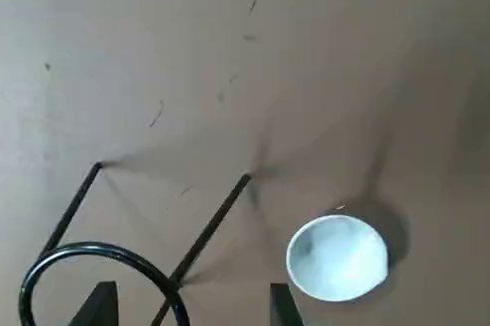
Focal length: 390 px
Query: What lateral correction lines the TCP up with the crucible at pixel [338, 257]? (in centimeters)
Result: 9.5 to the right
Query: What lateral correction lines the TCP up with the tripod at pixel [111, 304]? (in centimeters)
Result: 2.9 to the left
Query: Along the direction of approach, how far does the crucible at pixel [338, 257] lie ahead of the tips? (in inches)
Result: 4.5
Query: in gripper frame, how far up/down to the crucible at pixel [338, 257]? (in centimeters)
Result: 2.6 down
